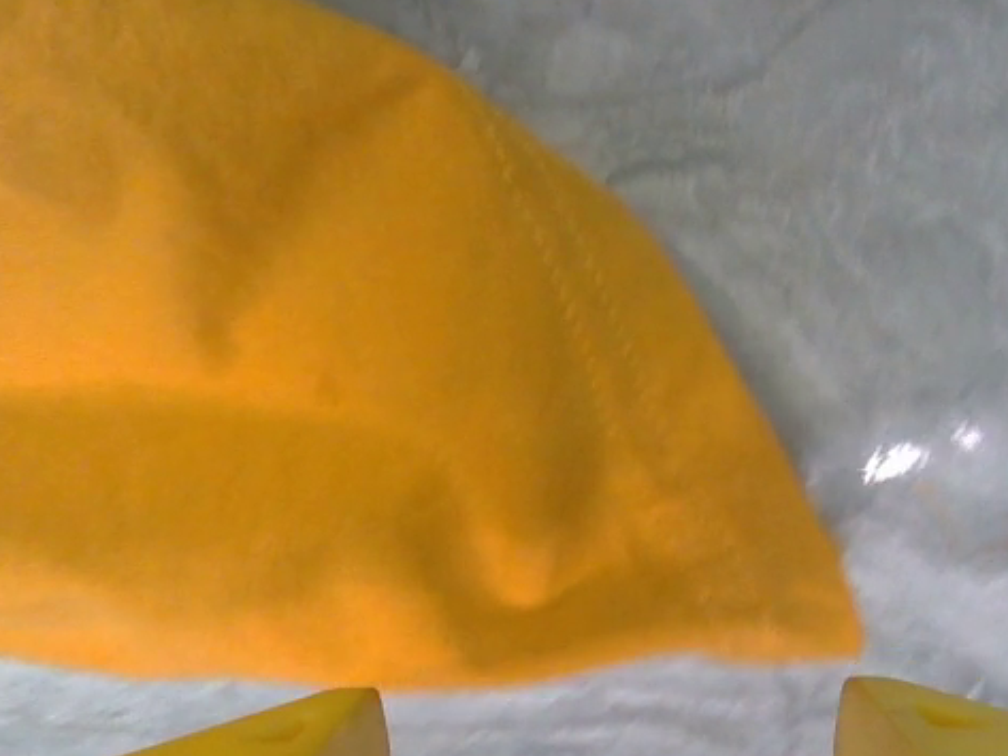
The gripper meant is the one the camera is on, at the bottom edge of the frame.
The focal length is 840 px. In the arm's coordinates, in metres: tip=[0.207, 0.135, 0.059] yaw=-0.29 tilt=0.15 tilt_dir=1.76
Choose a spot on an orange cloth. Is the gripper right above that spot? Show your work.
Orange cloth: pixel (314, 386)
Where the gripper would land: (627, 557)
Offset right in the image ~ -0.045 m
Offset up in the image ~ 0.029 m
Image right, in the arm's axes = (cos(yaw), sin(yaw)) = (cos(-0.29), sin(-0.29)) = (0.958, -0.286)
Image up, in the arm's axes = (-sin(yaw), cos(yaw)) = (0.286, 0.958)
Move = offset right * image right + offset up * image up = -0.045 * (0.958, -0.286) + 0.029 * (0.286, 0.958) = (-0.035, 0.041) m
New position = tip + move = (0.207, 0.135) + (-0.035, 0.041) = (0.172, 0.176) m
Distance to move = sqrt((-0.035)**2 + 0.041**2) = 0.054 m
Lined up (within 0.02 m)? 0.054 >= 0.02, so no
